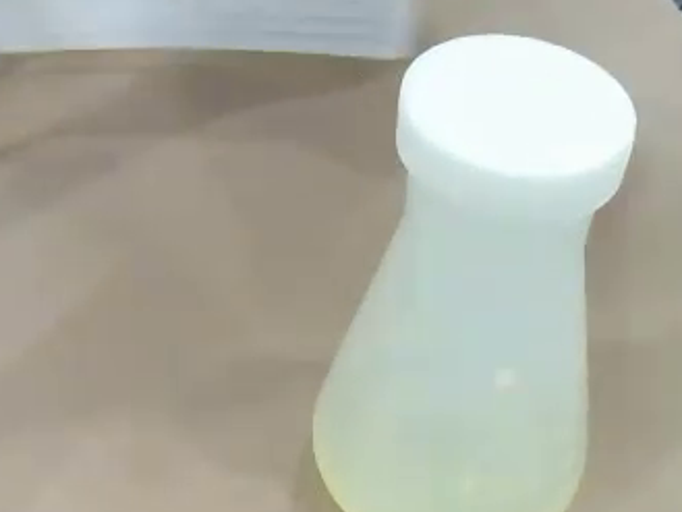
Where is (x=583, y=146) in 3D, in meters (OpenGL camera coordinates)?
(0.049, 0.023, -0.146)

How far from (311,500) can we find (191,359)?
0.083m

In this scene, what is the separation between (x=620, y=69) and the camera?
1.495ft

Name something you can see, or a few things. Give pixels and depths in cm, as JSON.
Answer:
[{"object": "flask", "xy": [479, 365], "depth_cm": 18.4}]

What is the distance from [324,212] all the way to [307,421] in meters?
0.116

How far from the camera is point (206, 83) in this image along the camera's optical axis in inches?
17.46

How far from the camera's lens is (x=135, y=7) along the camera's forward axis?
442mm

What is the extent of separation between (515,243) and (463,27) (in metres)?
0.361

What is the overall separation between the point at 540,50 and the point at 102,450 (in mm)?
222

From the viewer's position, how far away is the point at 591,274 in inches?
13.43

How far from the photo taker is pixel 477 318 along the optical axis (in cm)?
17.4

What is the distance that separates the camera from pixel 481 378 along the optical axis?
7.34 inches

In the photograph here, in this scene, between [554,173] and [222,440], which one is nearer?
[554,173]

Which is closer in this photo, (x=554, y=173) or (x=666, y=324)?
(x=554, y=173)

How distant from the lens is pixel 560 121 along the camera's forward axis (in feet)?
0.496

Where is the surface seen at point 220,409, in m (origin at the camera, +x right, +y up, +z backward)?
(-0.049, -0.061, -0.296)

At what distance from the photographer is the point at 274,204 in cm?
37.4

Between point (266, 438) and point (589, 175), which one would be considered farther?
point (266, 438)
